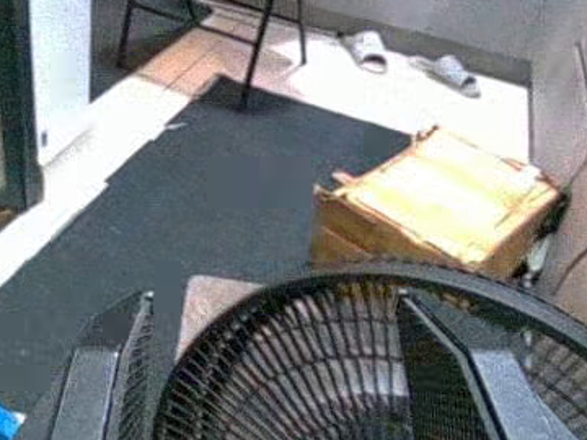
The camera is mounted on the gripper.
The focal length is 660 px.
Who's farther from the camera here, the spot at pixel (114, 378) or the spot at pixel (535, 209)?
The spot at pixel (535, 209).
What's the z-distance of the spot at pixel (232, 341) from the camera? In cm, please.
39.9 cm.
Compare the depth of the spot at pixel (88, 248) and the spot at pixel (450, 431); which is closer to the camera?
The spot at pixel (450, 431).
Find which of the spot at pixel (527, 264) and the spot at pixel (247, 418) lies farther from the camera.
The spot at pixel (527, 264).
